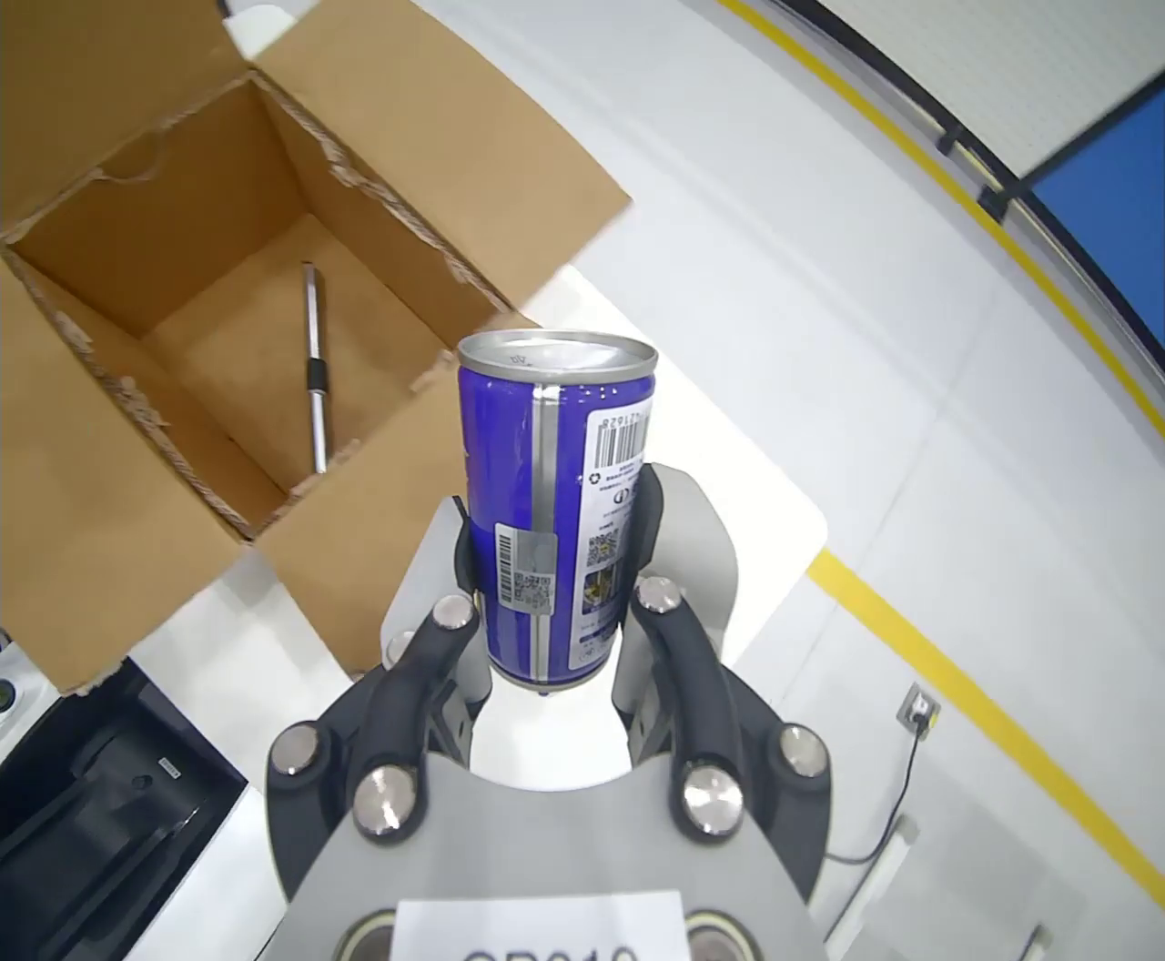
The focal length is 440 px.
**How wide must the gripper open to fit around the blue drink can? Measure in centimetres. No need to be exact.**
4 cm

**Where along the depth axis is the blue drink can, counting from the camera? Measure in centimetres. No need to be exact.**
9 cm

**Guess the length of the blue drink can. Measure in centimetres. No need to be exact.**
9 cm

